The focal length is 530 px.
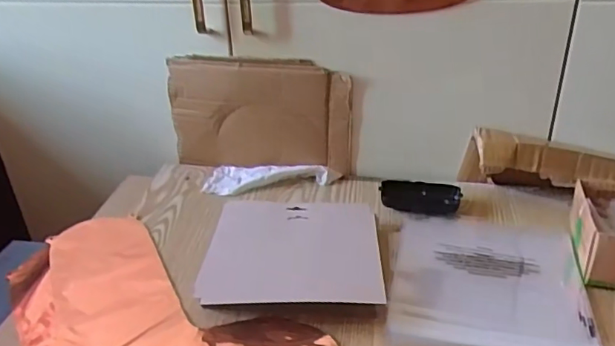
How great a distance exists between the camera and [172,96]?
853 mm

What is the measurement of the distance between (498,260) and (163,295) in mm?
401

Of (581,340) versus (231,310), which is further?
(231,310)

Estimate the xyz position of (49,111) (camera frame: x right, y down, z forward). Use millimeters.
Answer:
(-521, -124, 1073)

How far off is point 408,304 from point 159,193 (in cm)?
43.3

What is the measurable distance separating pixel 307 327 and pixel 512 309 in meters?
0.222

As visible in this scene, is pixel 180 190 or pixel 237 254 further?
pixel 180 190

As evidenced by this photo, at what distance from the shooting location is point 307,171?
0.838 metres

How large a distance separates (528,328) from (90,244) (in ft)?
1.777

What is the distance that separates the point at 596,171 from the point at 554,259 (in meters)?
0.185

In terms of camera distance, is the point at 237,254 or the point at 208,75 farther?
the point at 208,75

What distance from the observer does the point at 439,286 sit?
1.988ft

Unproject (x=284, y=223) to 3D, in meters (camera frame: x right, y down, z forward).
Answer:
(-0.029, 0.066, 0.684)

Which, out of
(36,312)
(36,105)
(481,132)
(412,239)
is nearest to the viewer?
(36,312)

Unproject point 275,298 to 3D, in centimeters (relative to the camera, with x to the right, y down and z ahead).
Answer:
(-3.5, 14.1, 59.5)

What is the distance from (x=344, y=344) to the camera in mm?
541

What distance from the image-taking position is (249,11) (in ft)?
2.454

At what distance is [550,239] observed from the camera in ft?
2.230

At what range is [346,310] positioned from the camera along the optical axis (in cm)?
57.7

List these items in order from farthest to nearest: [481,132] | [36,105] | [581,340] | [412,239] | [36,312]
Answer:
[36,105] > [481,132] > [412,239] > [36,312] > [581,340]

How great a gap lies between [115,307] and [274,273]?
0.183 meters

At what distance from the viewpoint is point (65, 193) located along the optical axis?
1148 millimetres

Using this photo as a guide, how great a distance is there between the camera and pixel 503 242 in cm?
67.7
